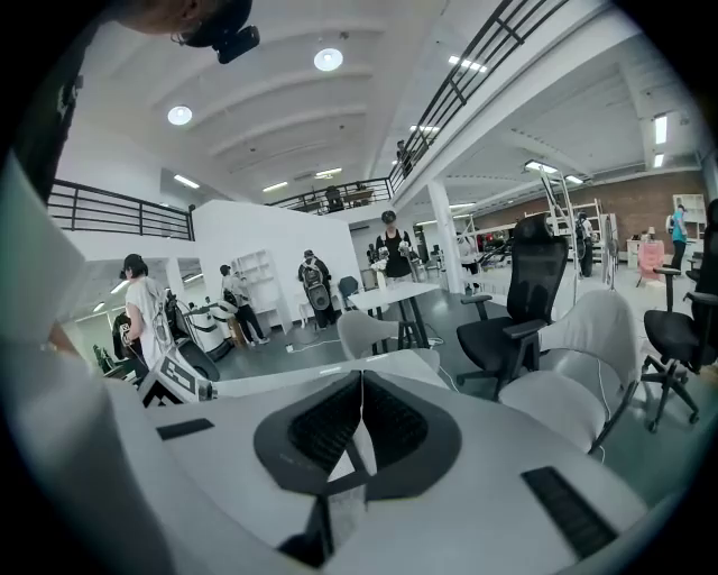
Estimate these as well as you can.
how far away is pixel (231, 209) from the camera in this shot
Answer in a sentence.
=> From where the picture was taken, pixel (231, 209) is about 3.20 meters away.
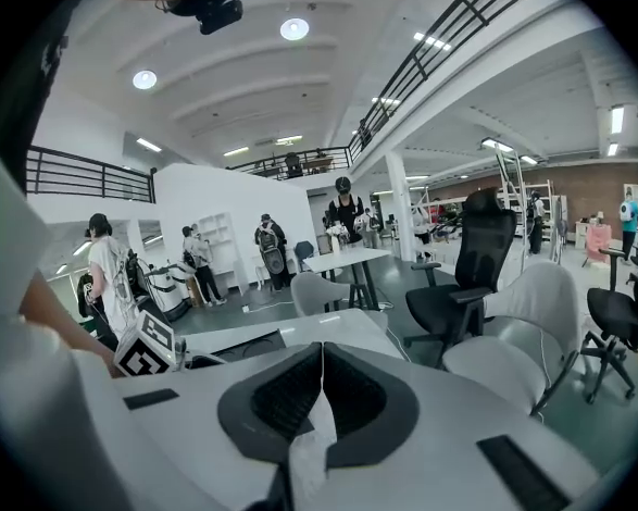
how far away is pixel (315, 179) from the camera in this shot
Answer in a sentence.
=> From where the picture was taken, pixel (315, 179) is about 5.05 meters away.
